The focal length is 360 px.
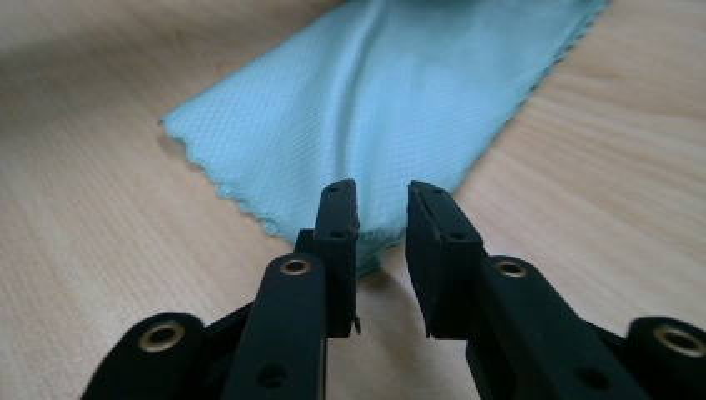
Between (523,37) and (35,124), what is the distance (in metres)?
0.25

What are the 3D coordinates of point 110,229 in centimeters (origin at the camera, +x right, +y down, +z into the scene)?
(-9.1, 1.1, 13.6)

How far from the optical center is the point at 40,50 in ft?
0.68

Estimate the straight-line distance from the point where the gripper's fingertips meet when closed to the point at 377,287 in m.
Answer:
0.02

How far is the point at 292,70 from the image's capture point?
0.19m

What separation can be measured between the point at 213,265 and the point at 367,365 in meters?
0.06

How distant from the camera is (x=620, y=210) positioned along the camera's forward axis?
132mm

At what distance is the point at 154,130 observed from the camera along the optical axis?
0.17 metres

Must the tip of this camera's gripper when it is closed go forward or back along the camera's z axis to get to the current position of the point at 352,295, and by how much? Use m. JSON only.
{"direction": "back", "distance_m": 0.036}

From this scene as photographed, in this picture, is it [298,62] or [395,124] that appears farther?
[298,62]

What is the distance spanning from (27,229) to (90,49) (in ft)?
0.40

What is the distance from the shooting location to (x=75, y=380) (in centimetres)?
10.6

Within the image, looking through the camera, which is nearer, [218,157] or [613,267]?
[613,267]

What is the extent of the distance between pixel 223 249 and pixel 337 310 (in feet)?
0.22

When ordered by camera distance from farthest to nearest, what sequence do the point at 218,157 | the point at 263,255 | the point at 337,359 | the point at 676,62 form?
the point at 676,62
the point at 218,157
the point at 263,255
the point at 337,359

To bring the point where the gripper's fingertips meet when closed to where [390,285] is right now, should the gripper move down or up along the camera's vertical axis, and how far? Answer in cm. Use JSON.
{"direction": "down", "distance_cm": 2.2}

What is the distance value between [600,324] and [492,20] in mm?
169

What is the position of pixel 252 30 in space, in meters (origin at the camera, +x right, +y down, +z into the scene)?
(-0.058, -0.099, 0.211)

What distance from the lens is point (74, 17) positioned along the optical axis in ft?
0.74

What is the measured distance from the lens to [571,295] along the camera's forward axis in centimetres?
11.4

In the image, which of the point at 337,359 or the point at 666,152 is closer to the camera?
the point at 337,359

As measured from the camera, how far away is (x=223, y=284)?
122 millimetres

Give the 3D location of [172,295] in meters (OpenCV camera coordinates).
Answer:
(-0.060, 0.032, 0.120)

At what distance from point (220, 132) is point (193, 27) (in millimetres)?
97

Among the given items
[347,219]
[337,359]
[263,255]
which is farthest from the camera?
[263,255]

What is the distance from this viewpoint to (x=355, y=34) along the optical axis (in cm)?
20.2

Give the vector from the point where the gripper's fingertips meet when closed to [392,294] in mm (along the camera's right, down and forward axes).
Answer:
(4, 24, 5)
